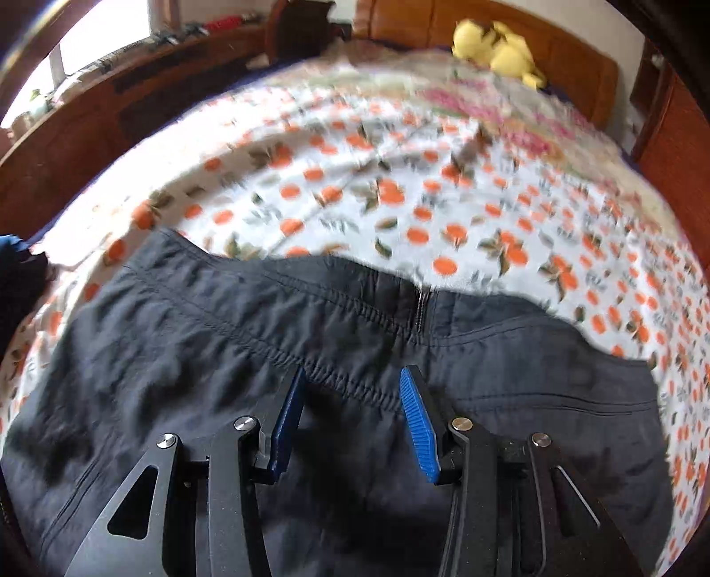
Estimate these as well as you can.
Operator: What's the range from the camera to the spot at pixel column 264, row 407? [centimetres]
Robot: About 8.0 centimetres from the camera.
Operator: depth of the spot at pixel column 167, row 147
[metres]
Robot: The camera is 0.300 metres from the spot at pixel column 167, row 147.
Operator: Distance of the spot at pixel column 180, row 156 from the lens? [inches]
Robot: The camera is 10.7 inches from the spot at pixel column 180, row 156.
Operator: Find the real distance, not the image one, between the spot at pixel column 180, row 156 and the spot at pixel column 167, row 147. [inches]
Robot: About 3.2 inches, straight-line.
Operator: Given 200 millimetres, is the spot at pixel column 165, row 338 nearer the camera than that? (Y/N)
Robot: Y
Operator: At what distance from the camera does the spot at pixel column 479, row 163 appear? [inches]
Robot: I'd say 11.0 inches.
